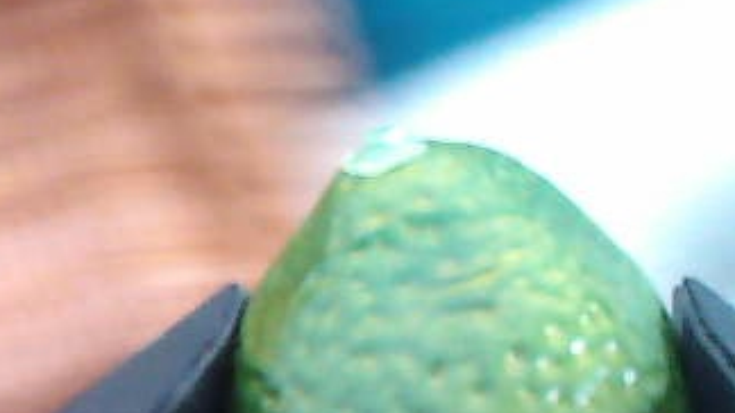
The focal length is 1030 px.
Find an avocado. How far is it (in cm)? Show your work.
Pixel: (468, 395)
Opposite edges: (234, 373), (679, 373)
Size in pixels = 679 − 234 = 445 px
Physical size ≈ 4.5 cm
Distance from the camera = focal length × physical size ÷ size in pixels = 1030 × 4.5 ÷ 445 = 10.4 cm
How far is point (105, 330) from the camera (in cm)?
24.3
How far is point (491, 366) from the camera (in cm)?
9.8
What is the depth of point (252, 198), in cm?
23.1
